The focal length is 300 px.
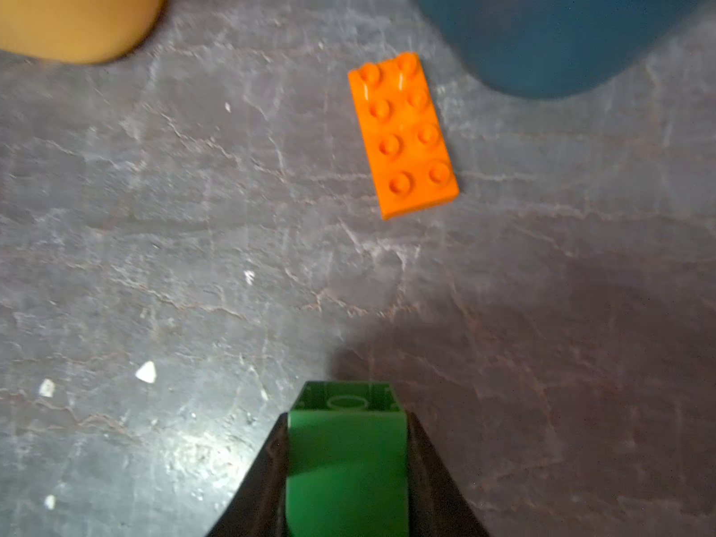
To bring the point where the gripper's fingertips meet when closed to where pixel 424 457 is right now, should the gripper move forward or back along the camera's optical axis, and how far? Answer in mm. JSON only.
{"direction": "back", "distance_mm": 21}

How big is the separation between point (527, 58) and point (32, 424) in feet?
0.81

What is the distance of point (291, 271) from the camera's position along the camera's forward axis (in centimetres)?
13.2

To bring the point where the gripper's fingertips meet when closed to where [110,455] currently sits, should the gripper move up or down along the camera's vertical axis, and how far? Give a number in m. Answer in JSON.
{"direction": "down", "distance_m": 0.027}

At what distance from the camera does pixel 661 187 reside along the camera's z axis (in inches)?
5.10

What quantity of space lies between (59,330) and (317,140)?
14.5cm

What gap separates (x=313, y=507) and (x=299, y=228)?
9.4 cm

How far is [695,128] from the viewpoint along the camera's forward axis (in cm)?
13.2

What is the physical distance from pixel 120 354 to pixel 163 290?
32mm

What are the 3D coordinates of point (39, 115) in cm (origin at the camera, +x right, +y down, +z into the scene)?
(-16.9, -7.6, 14.8)

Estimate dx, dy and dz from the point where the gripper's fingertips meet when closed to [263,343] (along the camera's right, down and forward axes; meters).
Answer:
(-0.034, -0.018, 0.033)

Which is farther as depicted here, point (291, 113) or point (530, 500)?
point (291, 113)

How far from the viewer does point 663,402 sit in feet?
0.39

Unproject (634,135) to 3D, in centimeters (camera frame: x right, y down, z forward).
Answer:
(11.6, -5.3, 13.3)

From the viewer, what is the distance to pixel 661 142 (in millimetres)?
132

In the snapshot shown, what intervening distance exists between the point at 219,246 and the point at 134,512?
10.9 cm

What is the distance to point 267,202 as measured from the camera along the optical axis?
5.37 inches

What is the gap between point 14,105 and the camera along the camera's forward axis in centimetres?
15.0

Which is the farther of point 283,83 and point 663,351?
point 283,83

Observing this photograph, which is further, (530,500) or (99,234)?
(99,234)

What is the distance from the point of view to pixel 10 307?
0.443ft

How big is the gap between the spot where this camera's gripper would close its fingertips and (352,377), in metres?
0.03

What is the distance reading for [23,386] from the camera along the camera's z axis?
130 millimetres

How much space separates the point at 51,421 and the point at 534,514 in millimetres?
202

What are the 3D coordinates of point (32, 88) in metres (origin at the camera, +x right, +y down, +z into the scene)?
(-0.176, -0.091, 0.150)
